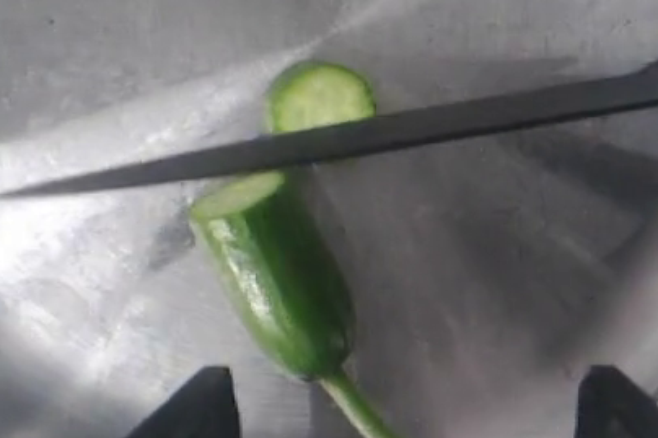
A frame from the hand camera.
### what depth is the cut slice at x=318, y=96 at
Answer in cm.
~20 centimeters.

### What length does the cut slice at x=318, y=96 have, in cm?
~3 centimeters.

